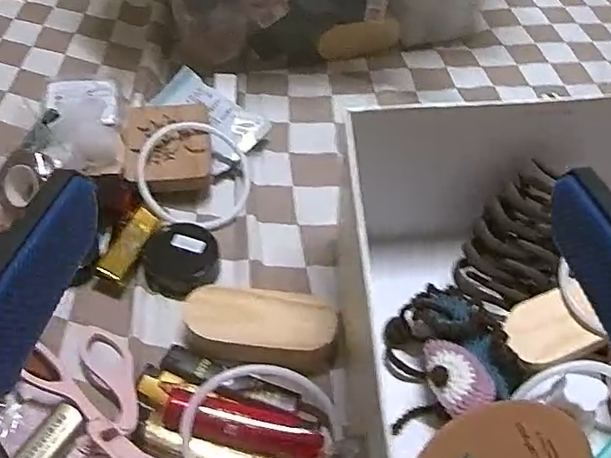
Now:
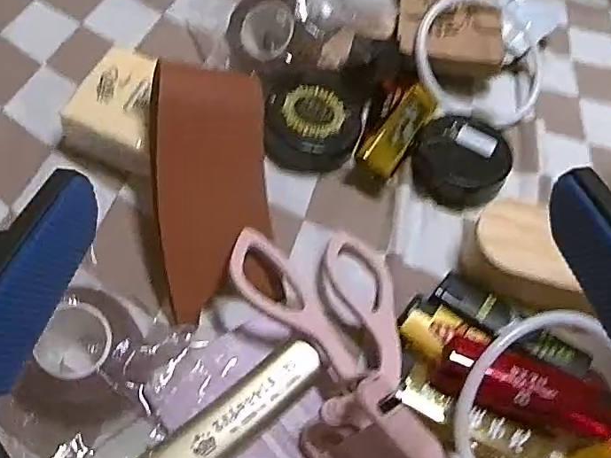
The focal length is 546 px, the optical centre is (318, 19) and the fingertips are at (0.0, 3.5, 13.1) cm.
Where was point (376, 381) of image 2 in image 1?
[118, 427]
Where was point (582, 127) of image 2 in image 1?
[294, 211]
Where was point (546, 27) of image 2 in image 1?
[260, 132]
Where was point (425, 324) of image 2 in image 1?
[155, 384]
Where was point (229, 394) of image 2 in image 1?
[27, 442]
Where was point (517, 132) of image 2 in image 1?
[233, 228]
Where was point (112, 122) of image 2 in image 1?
out of view
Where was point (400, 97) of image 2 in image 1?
[132, 217]
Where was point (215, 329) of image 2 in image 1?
[17, 401]
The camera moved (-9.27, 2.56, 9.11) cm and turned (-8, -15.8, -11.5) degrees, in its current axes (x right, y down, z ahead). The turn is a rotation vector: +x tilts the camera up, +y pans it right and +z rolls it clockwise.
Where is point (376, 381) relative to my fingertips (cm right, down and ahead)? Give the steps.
Match in image 1: (118, 427)
Lens distortion: too large to triangulate
Depth ≈ 13.9 cm
Right of the camera ≈ 1.7 cm
Down from the camera ≈ 11.0 cm
From the fingertips = (right, down, depth) - fingertips = (1.7, 11.0, 13.9) - (0.0, 3.5, 13.1) = (1.7, 7.5, 0.8) cm
If I closed now, would that point be between the fingertips? no
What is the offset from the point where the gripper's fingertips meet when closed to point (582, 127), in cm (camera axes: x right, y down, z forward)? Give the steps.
Match in image 1: (294, 211)
Lens distortion: too large to triangulate
Depth ≈ 29.6 cm
Right of the camera ≈ 15.8 cm
Down from the camera ≈ 6.5 cm
From the fingertips = (right, down, depth) - fingertips = (15.8, 6.5, 29.6) - (0.0, 3.5, 13.1) = (15.8, 3.0, 16.5) cm
If I closed now, would that point be between the fingertips? no
